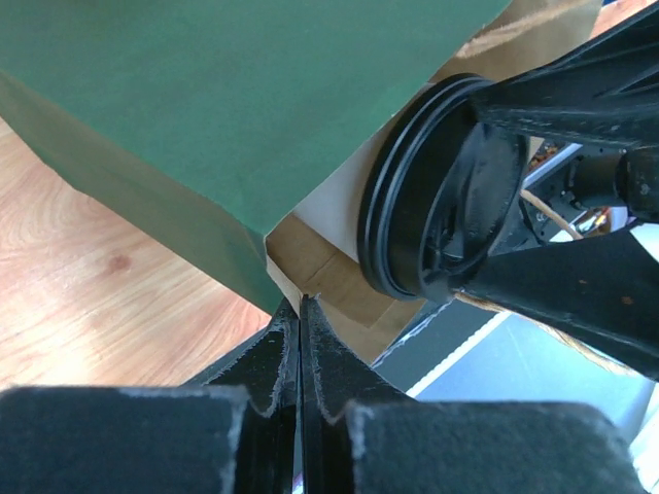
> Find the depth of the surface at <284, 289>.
12.6 centimetres
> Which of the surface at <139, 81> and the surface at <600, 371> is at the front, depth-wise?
The surface at <139, 81>
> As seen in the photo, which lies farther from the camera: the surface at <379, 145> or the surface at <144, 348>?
The surface at <144, 348>
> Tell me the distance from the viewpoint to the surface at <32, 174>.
31.5 centimetres
